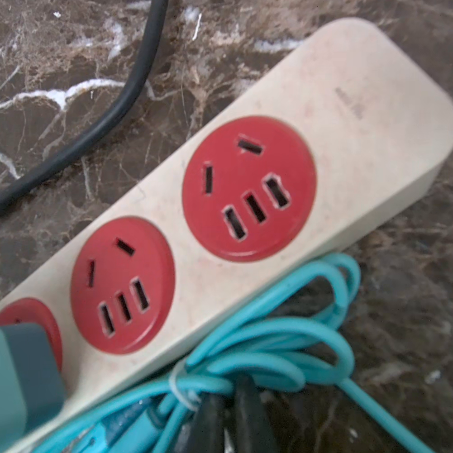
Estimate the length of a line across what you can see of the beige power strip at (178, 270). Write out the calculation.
Physical span ≈ 4.6 cm
Edges: (120, 199), (221, 321)
Apparent span = √((221 − 120)² + (321 − 199)²) = 158 px
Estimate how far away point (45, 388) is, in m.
0.083
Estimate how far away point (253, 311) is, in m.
0.080
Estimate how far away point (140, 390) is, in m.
0.087
